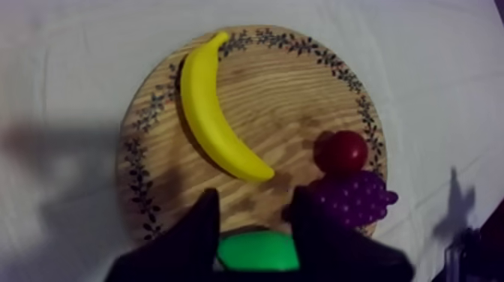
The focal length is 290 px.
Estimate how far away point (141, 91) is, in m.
0.263
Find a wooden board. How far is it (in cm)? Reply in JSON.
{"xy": [292, 95], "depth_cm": 33.3}
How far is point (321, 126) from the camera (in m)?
0.343
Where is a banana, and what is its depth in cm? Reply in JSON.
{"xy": [229, 153], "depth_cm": 26.4}
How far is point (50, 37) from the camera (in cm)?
24.4
